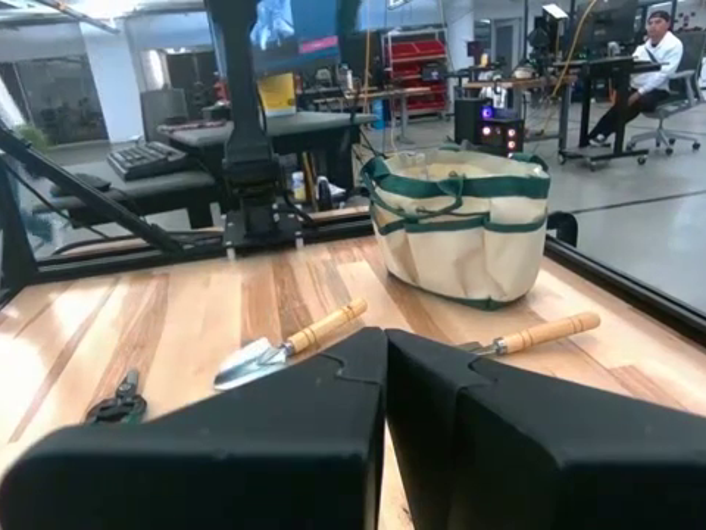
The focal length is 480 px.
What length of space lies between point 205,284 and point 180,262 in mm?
112

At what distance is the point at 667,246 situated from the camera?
9.383ft

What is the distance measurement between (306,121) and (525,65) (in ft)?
12.918

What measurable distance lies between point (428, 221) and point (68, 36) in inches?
193.06

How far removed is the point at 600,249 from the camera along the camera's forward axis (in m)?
2.885

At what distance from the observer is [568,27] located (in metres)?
4.138

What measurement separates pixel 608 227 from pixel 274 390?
3.581m

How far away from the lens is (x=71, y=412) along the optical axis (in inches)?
15.62

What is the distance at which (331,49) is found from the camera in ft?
3.109

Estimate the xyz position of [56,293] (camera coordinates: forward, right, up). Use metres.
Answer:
(0.643, -0.411, -0.040)

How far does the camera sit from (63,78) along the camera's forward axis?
13.765 ft

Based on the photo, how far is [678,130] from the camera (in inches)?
194.87

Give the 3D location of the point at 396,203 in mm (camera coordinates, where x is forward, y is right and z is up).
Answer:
(517, 46, 66)

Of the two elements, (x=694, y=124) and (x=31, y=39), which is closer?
(x=31, y=39)

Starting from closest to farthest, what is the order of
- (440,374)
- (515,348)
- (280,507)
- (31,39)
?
(280,507)
(440,374)
(515,348)
(31,39)

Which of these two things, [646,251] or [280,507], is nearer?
[280,507]

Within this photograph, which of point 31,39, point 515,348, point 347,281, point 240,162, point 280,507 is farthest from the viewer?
point 31,39

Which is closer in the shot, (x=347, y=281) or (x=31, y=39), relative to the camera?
(x=347, y=281)

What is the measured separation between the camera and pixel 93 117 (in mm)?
4317

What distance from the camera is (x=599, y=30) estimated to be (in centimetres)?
412.7

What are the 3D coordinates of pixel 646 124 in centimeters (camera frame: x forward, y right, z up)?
(478.7, 290.0, 139.1)

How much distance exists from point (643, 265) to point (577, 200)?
3.870ft

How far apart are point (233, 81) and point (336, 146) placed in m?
0.509
